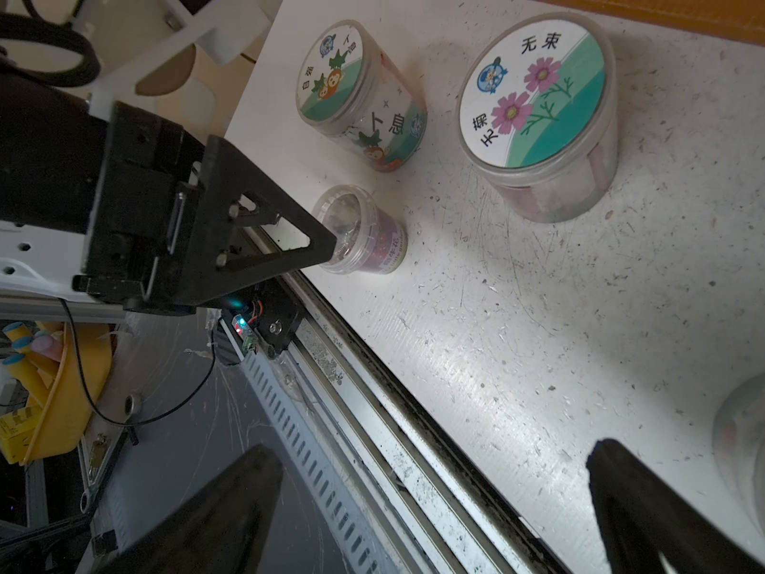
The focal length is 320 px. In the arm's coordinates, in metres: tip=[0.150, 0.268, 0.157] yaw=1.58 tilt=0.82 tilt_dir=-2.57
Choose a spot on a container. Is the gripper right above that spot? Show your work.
Container: at (357, 102)
Spot straight below the gripper: (537, 399)
Error right in the picture ≈ -0.105 m
Error up in the picture ≈ 0.206 m
Picture right, in the arm's axes = (cos(yaw), sin(yaw)) = (cos(1.58), sin(1.58)) = (-0.009, 1.000)
Picture up, in the arm's axes = (-sin(yaw), cos(yaw)) = (-1.000, -0.009)
Move = error right × picture right + error up × picture up = -0.105 × (-0.009, 1.000) + 0.206 × (-1.000, -0.009) = (-0.205, -0.107) m
New position = tip + move = (0.150, 0.268) + (-0.205, -0.107) = (-0.055, 0.161) m
Length of the move = √((-0.205)² + (-0.107)²) = 0.231 m
Lined up (within 0.02 m)? 0.231 ≥ 0.02, so no
